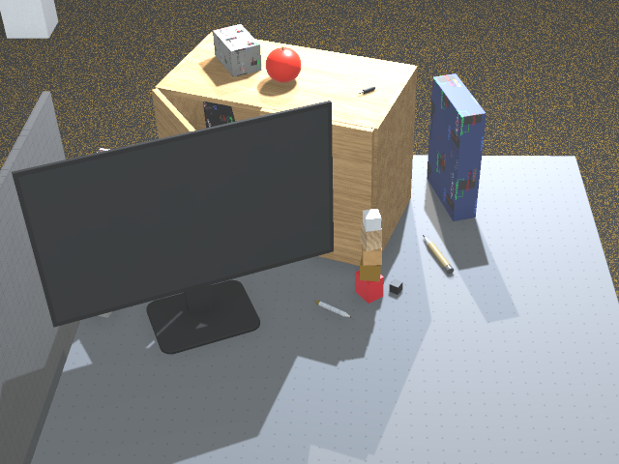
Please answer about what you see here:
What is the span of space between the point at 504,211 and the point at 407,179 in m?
0.253

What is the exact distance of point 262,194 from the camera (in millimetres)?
1920

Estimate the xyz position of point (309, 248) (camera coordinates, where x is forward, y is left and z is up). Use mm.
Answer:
(2053, 1, -37)

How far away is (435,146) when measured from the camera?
7.643 ft

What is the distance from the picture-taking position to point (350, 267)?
7.149 ft

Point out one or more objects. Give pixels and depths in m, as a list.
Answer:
- cube (371, 219): 1.953 m
- marker (439, 256): 2.174 m

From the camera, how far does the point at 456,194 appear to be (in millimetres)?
2251

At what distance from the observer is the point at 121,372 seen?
1941mm

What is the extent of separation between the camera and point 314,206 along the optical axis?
6.524ft

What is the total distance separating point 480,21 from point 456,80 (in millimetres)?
2691

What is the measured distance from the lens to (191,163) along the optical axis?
181.3 cm

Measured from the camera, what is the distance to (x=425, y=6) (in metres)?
4.946

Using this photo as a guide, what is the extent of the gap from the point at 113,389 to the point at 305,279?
0.499m

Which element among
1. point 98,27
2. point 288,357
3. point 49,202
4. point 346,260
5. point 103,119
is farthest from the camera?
point 98,27

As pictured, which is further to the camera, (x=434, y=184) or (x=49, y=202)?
(x=434, y=184)

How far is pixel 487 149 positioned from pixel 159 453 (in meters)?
2.461

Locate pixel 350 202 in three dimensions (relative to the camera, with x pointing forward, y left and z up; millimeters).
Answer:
(2074, -90, 64)

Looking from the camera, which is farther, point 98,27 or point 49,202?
point 98,27
